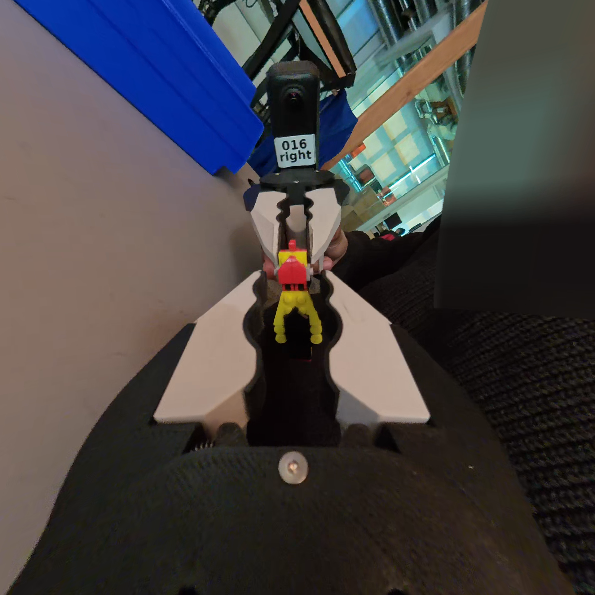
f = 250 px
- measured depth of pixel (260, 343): 24.3 cm
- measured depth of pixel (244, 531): 4.2 cm
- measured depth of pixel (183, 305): 20.1 cm
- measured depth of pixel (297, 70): 20.0 cm
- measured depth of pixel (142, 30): 24.3 cm
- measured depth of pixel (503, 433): 12.4 cm
